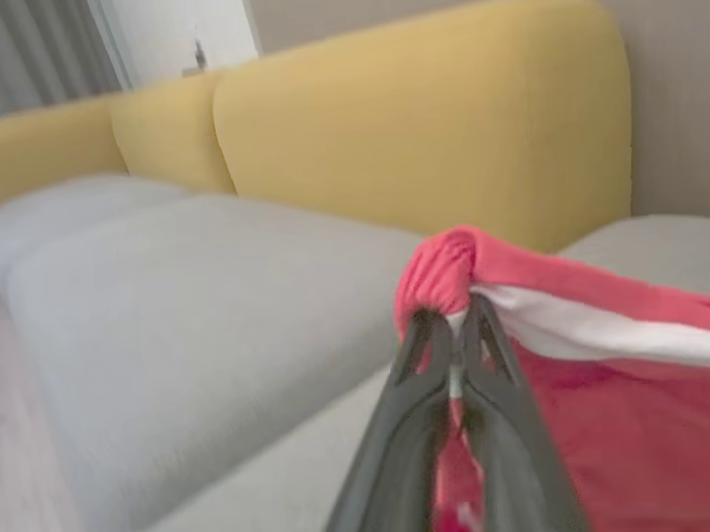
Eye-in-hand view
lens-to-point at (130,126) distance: 2.21 m
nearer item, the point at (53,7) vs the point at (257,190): The point at (257,190)
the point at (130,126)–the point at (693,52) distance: 2.10 m
